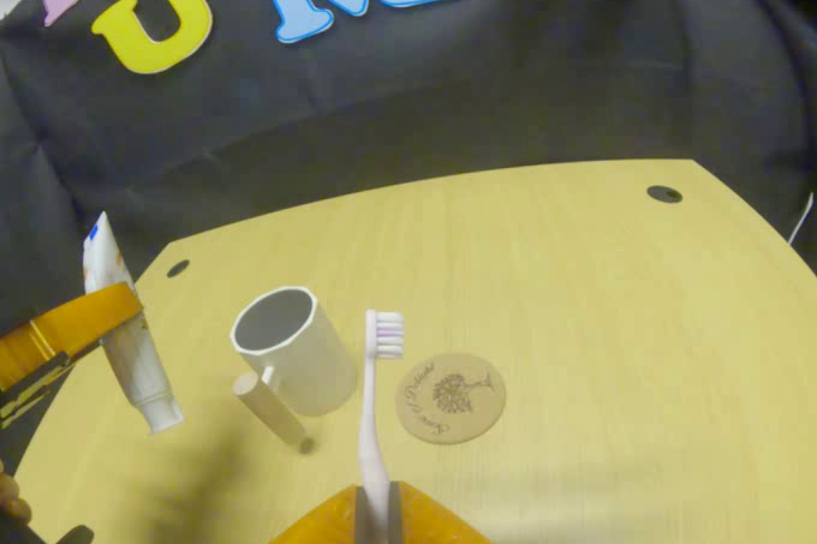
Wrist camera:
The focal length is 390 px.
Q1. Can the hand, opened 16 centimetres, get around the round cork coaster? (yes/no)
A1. Yes.

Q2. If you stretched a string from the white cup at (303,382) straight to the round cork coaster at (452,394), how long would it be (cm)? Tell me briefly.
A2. About 10.7 centimetres.

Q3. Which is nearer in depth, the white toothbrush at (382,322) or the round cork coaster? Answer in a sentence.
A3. The white toothbrush is in front.

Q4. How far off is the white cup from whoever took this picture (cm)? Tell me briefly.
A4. 26.5 centimetres from the camera.

